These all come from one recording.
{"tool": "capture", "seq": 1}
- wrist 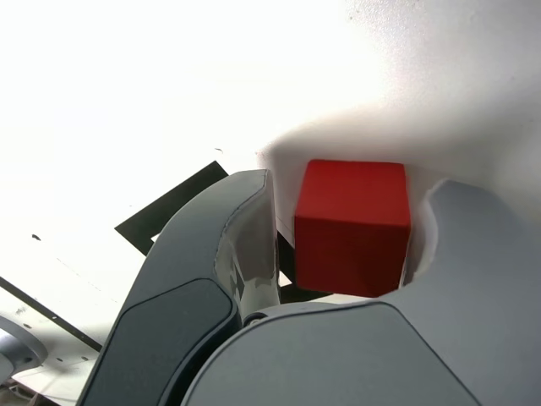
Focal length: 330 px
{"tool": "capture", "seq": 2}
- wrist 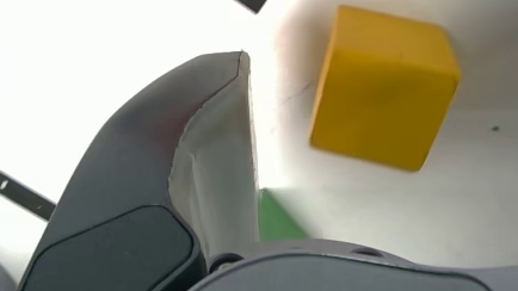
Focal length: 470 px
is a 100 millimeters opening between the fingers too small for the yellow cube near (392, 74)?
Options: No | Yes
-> No
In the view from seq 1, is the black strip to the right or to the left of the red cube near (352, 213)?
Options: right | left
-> left
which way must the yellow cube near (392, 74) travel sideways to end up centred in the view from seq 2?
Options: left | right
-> left
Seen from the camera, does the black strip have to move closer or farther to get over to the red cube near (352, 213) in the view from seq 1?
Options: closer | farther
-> closer
